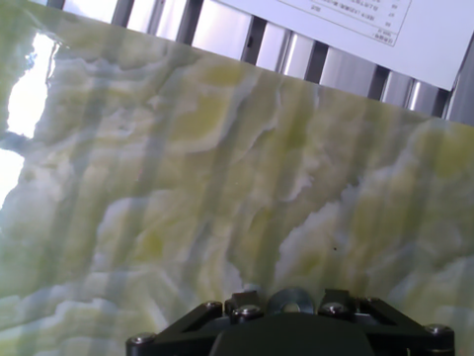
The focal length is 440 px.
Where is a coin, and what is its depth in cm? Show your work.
Pixel: (291, 298)
Endpoints: (268, 302), (312, 300)
Apparent span = sqrt((312 - 268)^2 + (302 - 300)^2) = 44 px
Real span: about 2.6 cm
Depth = focal length * real span / apparent span = 440 * 2.6 / 44 = 26.0 cm
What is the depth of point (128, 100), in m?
0.263
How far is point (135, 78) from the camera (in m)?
0.263
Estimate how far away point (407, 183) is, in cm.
26.5
